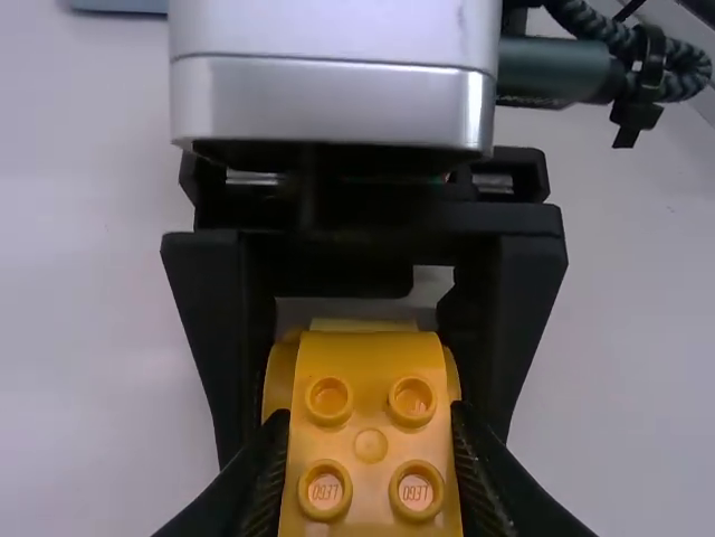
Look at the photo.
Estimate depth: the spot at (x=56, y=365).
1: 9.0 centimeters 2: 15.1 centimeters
2
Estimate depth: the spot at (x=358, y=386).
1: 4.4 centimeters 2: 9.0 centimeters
2
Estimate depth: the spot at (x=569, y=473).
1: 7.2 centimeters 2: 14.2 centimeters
2
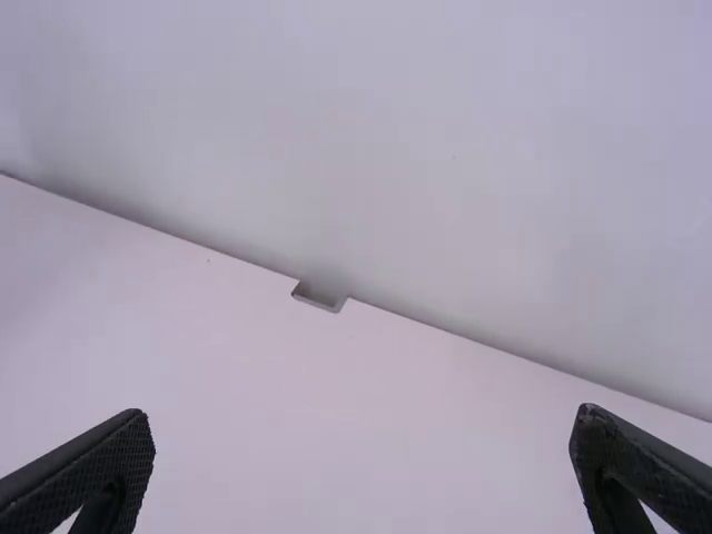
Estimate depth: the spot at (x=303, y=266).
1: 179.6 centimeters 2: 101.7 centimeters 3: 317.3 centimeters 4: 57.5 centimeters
4
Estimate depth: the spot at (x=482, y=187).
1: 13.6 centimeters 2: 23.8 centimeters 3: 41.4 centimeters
3
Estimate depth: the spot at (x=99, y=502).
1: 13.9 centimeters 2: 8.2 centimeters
2
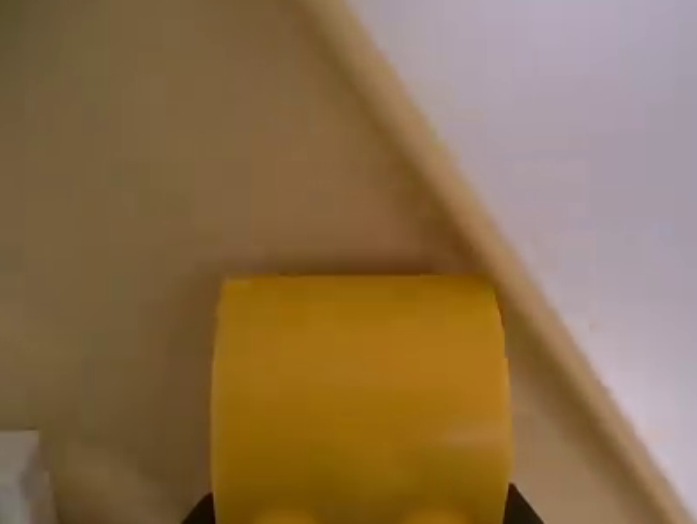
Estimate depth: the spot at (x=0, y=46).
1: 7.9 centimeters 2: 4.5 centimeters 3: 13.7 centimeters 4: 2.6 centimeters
1
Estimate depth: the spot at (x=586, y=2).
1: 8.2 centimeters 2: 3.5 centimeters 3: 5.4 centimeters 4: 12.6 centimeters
1
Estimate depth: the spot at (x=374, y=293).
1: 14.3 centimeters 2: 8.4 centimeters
2
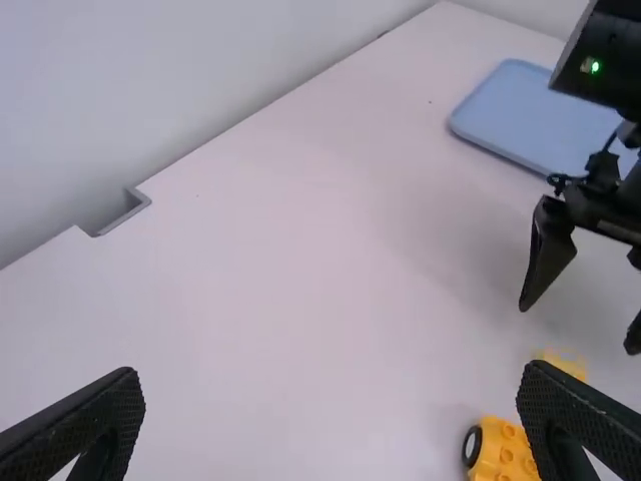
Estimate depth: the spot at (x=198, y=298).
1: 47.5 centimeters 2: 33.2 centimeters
2
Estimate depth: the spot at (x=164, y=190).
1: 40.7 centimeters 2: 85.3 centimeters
1
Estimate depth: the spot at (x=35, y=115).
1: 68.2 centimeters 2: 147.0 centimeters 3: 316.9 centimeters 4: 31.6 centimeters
4
